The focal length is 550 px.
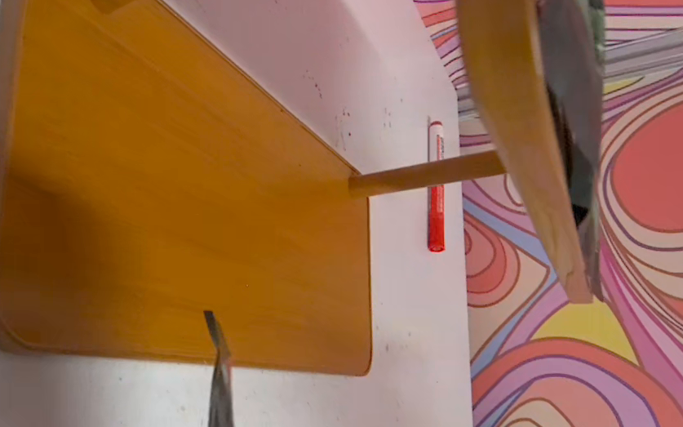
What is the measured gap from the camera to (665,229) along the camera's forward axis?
2.531ft

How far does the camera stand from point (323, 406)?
33.1 cm

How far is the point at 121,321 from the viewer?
0.175 meters

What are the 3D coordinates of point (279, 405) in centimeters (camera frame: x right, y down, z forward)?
(-3.5, 9.6, 28.5)

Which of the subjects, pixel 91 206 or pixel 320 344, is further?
pixel 320 344

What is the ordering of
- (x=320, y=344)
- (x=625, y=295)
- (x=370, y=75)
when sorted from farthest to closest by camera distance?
(x=625, y=295) → (x=370, y=75) → (x=320, y=344)

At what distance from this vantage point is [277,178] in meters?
0.294

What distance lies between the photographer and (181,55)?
0.228 m

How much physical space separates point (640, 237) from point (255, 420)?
65.7 centimetres

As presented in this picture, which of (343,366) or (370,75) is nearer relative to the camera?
(343,366)

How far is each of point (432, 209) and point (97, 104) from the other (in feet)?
1.553

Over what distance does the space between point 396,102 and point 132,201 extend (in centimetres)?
39.8

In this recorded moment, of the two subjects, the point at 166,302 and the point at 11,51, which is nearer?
the point at 11,51

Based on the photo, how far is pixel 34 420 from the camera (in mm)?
147

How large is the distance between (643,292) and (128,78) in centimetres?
72.2

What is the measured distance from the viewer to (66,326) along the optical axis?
15.3 cm

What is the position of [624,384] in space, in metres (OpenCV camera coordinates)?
(0.326, 0.197, 0.729)

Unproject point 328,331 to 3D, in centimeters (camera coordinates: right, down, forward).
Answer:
(-1.1, 6.7, 33.0)

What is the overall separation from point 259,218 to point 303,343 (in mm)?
73

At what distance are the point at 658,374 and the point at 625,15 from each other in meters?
0.408

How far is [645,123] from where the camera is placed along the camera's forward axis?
82.0cm

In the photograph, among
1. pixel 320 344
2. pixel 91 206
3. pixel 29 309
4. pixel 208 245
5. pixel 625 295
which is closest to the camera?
pixel 29 309

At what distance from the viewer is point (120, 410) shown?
0.589ft
